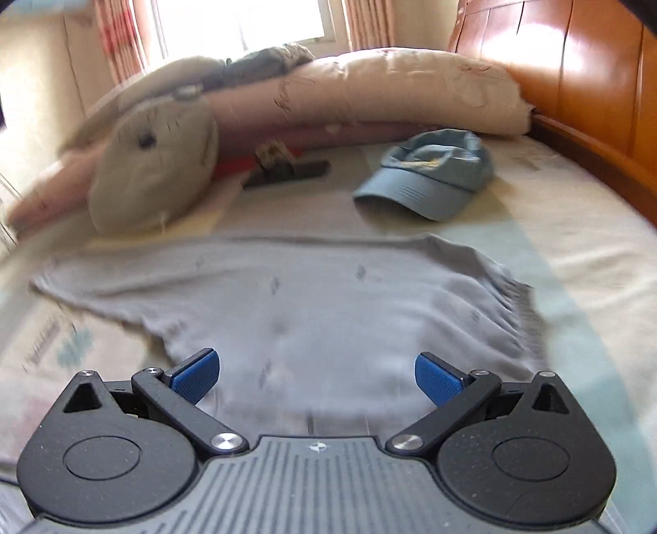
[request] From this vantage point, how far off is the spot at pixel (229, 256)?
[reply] 355 mm
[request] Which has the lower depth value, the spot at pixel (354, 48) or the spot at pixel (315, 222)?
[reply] the spot at pixel (315, 222)
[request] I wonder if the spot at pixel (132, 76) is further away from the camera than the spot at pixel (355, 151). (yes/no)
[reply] yes
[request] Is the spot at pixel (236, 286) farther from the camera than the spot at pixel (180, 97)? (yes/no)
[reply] no
